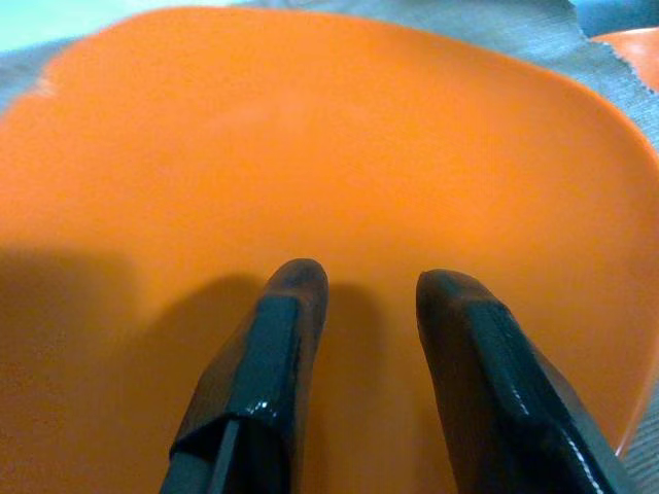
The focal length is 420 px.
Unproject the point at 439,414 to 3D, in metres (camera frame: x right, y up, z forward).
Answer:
(0.021, -0.032, 0.083)

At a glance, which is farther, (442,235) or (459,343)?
(442,235)

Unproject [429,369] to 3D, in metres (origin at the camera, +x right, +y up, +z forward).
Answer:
(0.020, -0.025, 0.088)

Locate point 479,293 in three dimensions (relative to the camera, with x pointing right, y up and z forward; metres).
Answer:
(0.027, -0.008, 0.079)

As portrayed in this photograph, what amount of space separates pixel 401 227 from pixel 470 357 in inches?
2.70

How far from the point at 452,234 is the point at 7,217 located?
14.0 cm

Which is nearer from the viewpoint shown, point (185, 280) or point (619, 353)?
point (619, 353)

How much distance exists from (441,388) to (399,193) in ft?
0.243

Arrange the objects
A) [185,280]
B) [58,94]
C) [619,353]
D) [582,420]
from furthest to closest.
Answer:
[58,94] → [185,280] → [619,353] → [582,420]

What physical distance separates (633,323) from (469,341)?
62 millimetres

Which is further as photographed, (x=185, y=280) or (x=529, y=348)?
(x=185, y=280)

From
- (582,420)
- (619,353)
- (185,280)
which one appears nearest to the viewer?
(582,420)

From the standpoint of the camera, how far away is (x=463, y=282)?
0.285 ft

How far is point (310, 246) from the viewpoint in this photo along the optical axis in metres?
0.129

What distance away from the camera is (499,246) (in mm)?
127

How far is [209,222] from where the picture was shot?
0.134 meters

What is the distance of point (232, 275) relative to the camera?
123 millimetres

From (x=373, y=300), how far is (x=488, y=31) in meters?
0.151

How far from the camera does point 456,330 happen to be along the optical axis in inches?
2.95

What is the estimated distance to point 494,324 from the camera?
2.71 inches

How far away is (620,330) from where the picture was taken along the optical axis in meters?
0.104

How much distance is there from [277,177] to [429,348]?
0.082 m

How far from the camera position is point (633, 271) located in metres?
0.112
